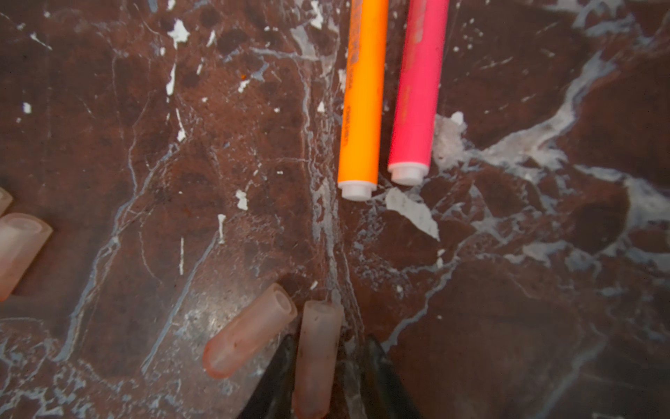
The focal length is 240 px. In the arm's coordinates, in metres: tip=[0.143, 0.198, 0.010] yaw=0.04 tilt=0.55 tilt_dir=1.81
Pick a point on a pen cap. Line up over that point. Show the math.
Pen cap: at (317, 359)
Where the gripper would land: (323, 346)
Gap right in the image ≈ -0.002 m
Gap up in the image ≈ -0.002 m
Image right, in the arm's axes = (cos(yaw), sin(yaw)) = (cos(0.04), sin(0.04)) = (0.999, 0.040)
Image up, in the arm's axes = (-sin(yaw), cos(yaw)) = (-0.040, 0.999)
Move = gap right × image right + gap up × image up = -0.002 × (0.999, 0.040) + (-0.002) × (-0.040, 0.999) = (-0.002, -0.002) m
Goal = tip + move = (0.143, 0.198) + (-0.002, -0.002) = (0.141, 0.196) m
Length of the move = √((-0.002)² + (-0.002)²) = 0.003 m
Lined up already (within 0.02 m)? 0.003 < 0.02, so yes
